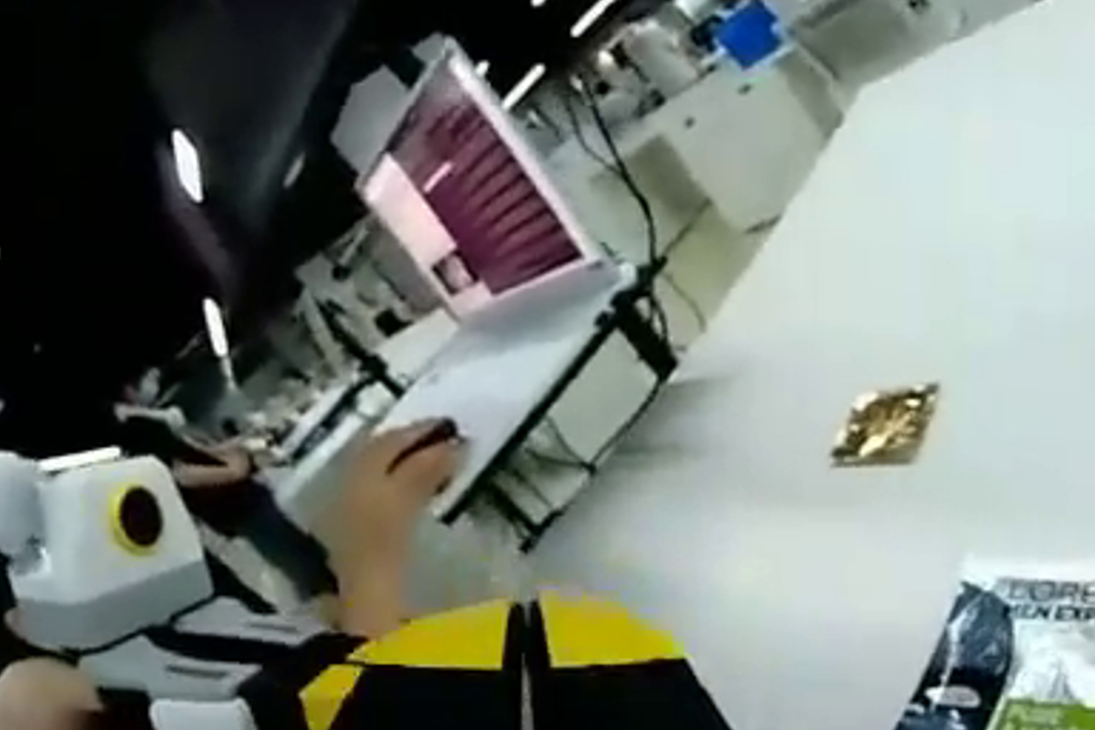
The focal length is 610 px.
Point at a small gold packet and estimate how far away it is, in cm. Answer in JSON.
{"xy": [888, 420], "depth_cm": 32.8}
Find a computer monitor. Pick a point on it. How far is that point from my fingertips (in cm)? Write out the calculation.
Where the fingertips would meet: pixel (575, 584), depth ~ 12.8 cm
Computer monitor: pixel (457, 189), depth ~ 59.0 cm
Ahead = object depth - fingertip depth = 59.0 - 12.8 = 46.2 cm
Right of the fingertips ~ -7.9 cm
Down from the fingertips ~ -20.3 cm
Distance = sqrt(ahead**2 + right**2 + down**2) = sqrt(46.2**2 + (-7.9)**2 + (-20.3)**2) = 51.1 cm
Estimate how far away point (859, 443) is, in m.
0.334
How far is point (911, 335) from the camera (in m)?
0.373
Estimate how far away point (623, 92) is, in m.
4.467
